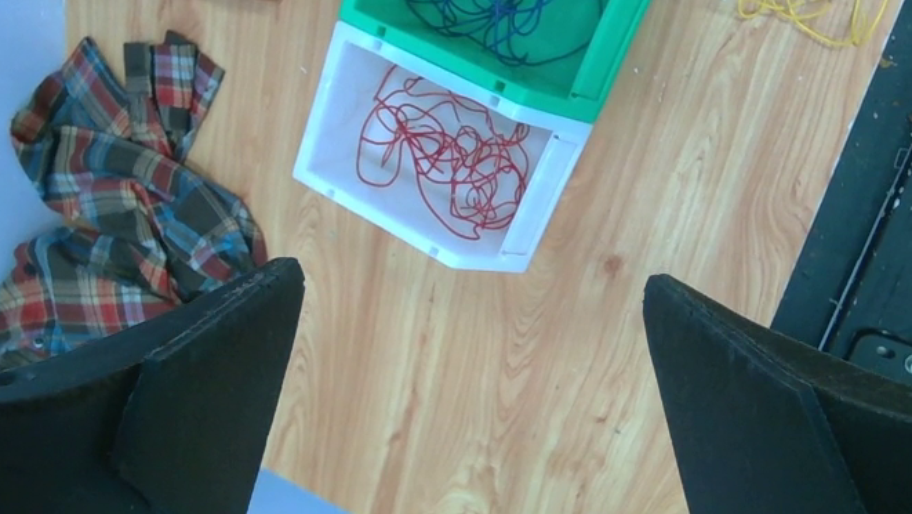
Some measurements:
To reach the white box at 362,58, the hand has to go left.
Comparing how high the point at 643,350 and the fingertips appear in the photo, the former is lower.
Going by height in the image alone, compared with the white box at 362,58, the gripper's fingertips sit lower.
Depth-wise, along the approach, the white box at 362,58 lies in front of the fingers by 10.4 inches.
